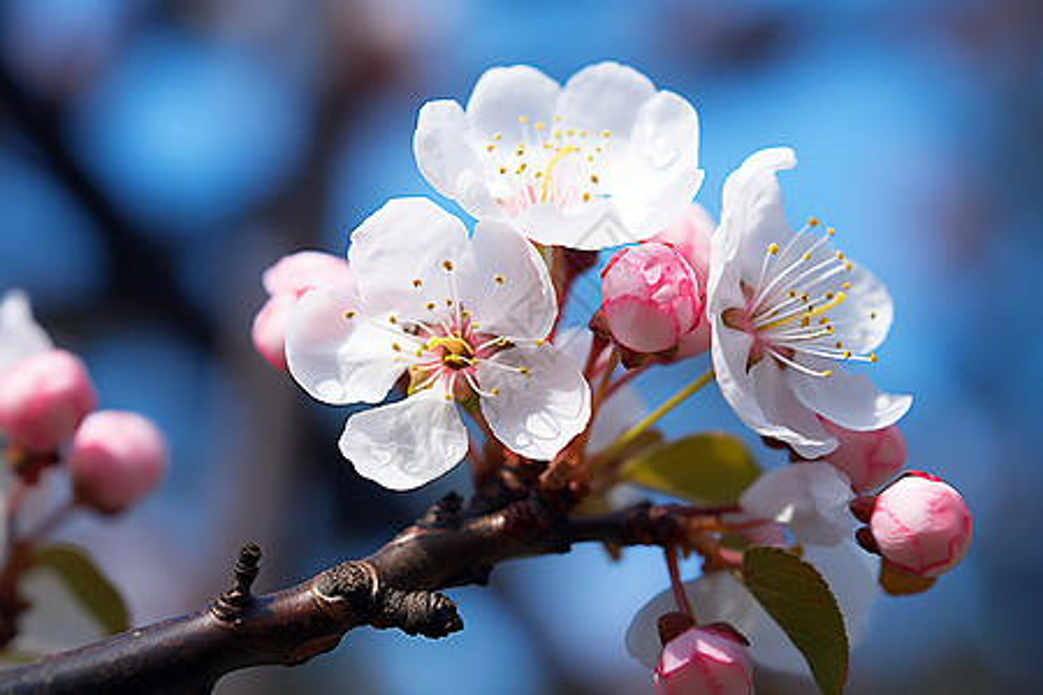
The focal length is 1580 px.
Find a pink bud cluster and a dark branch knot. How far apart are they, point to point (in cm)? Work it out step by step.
Pink bud cluster: at (661, 290), depth ~ 16.9 cm
Dark branch knot: at (388, 603), depth ~ 16.2 cm
Difference across the image ~ 4.3 cm
Depth difference = 16.9 - 16.2 = 0.7 cm
Straight-line distance = sqrt(difference across the image**2 + depth difference**2) = sqrt(4.3**2 + 0.7**2) = 4.4 cm
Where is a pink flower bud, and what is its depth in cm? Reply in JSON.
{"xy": [698, 260], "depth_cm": 18.1}
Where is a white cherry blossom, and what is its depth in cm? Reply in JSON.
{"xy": [791, 318], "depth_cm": 19.4}
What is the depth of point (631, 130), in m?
0.196
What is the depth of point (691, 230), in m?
0.182
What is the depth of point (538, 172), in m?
0.195
